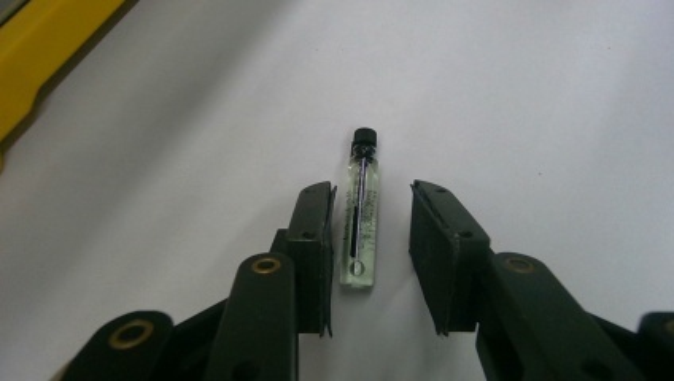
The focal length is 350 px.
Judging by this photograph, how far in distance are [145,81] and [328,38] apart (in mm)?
76

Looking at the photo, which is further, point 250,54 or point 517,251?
point 250,54

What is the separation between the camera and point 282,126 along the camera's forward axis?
12.8cm

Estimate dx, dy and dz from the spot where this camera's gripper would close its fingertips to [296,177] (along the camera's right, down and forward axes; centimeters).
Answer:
(-2.4, -1.2, 0.8)

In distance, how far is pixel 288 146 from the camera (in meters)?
0.12

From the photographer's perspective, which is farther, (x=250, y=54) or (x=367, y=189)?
(x=250, y=54)

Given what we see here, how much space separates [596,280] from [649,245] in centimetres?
2.1

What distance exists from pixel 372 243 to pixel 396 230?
0.01 meters

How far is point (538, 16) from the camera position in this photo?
13.6 cm

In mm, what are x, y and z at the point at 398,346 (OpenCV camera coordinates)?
(18, 46, 102)

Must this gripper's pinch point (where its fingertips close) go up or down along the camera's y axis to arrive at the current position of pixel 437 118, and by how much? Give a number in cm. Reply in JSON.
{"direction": "up", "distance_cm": 3.4}

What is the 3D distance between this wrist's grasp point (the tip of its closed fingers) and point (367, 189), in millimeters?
8

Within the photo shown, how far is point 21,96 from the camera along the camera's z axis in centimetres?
12.3

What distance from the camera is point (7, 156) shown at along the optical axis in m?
0.13

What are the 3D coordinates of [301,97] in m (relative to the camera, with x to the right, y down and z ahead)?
(-0.014, -0.036, 0.132)

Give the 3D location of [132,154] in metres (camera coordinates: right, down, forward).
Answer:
(-0.077, -0.013, 0.128)

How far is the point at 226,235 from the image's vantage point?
0.12 metres

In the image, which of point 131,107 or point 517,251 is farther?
point 131,107

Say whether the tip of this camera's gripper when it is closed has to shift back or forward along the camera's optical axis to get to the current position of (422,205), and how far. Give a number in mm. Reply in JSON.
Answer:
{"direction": "back", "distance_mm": 28}

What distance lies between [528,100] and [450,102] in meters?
0.03

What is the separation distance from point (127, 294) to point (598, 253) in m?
0.15

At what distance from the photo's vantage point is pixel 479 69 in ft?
0.43

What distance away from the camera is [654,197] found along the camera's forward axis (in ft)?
0.36

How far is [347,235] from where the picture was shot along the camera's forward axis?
0.11m
